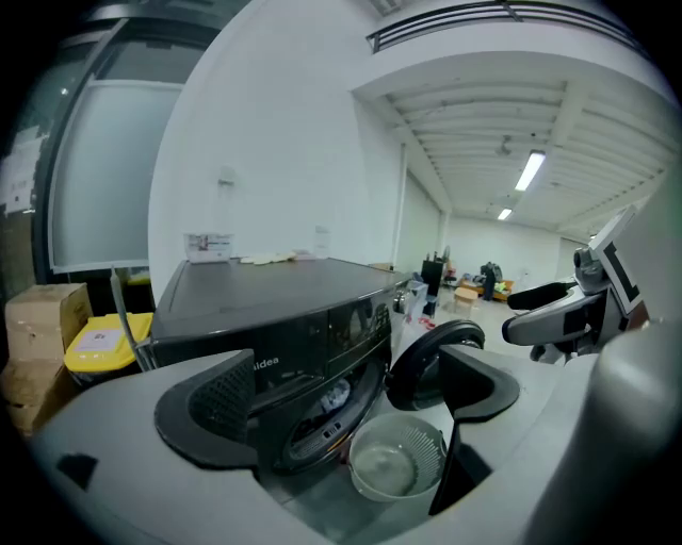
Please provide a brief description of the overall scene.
The photo shows an indoor space with white walls, in which a dark Midea front-loading laundry machine stands with its round door open and a pale plastic basket in front of it. Cardboard boxes and a bin with a yellow lid are on the left, while part of another robotic arm is visible on the right. A larger room with ceiling lights and assorted items extends into the background.
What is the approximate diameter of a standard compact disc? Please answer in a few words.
About 12 centimetres.
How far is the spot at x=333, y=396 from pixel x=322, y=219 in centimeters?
About 111 centimeters
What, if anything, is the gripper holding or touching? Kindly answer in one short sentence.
The gripper does not appear to be holding anything.
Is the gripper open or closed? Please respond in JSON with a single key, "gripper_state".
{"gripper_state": "open"}
